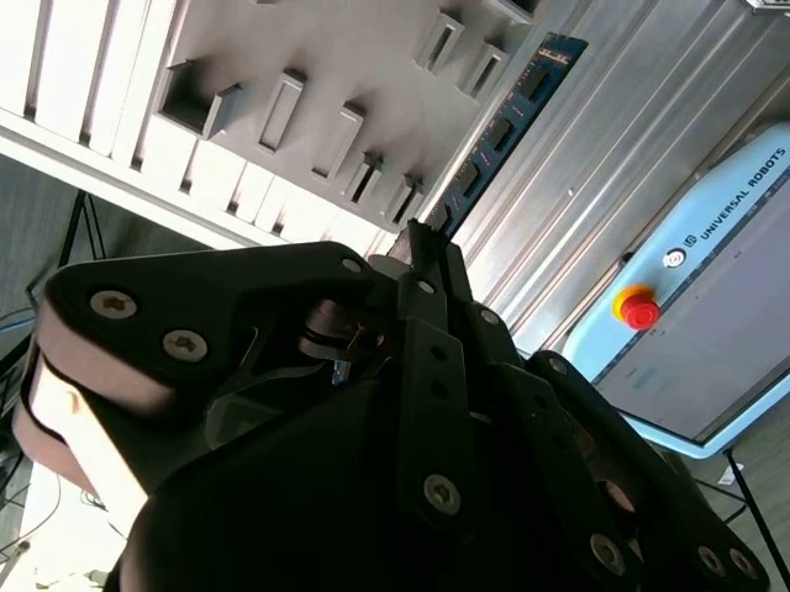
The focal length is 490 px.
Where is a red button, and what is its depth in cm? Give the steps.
Position in the image: (640, 311)
Opposite edges: (621, 312), (659, 312)
Span in pixels = 659 − 621 = 38 px
Physical span ≈ 2.9 cm
Distance = focal length × physical span / span in pixels = 490 × 2.9 / 38 = 37.4 cm
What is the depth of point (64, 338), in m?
0.071
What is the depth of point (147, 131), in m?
0.371
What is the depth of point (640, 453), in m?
0.105
